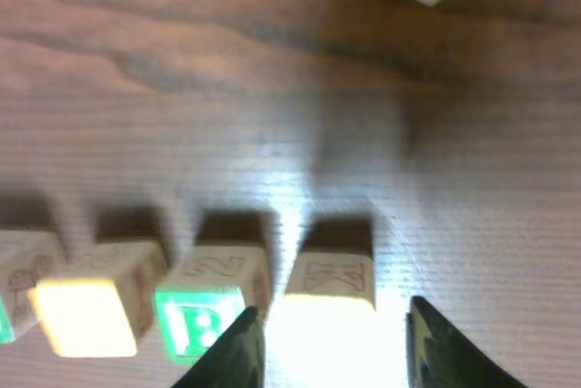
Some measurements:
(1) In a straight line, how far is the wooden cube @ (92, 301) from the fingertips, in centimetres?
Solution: About 8.0 centimetres
